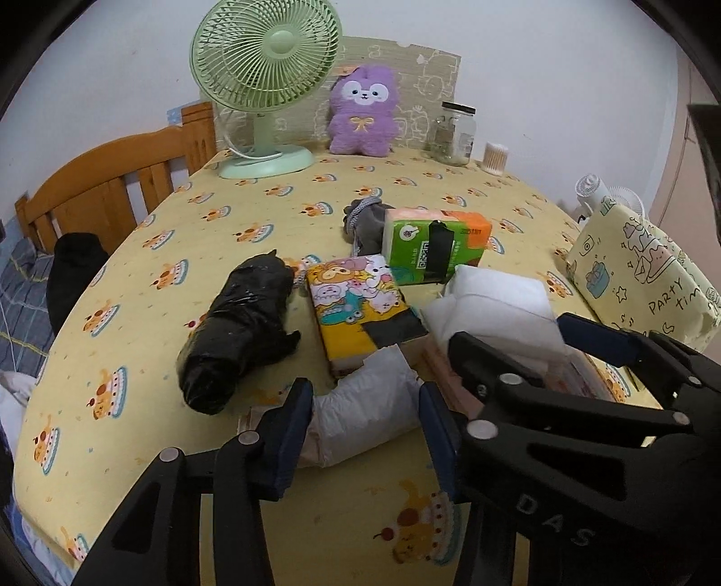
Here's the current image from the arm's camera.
the cartoon tissue pack located at (361, 311) depth from viewpoint: 0.142 m
the table located at (189, 289) depth estimate: 0.180 m
foreground pick, the spot at (256, 292) vs the grey pouch located at (361, 221): the spot at (256, 292)
farther from lens, the white plastic-wrapped soft pack located at (361, 406) or the spot at (340, 235): the spot at (340, 235)
closest to lens, the spot at (534, 239) or the spot at (291, 125): the spot at (534, 239)
the spot at (572, 382) depth value: 0.127 m
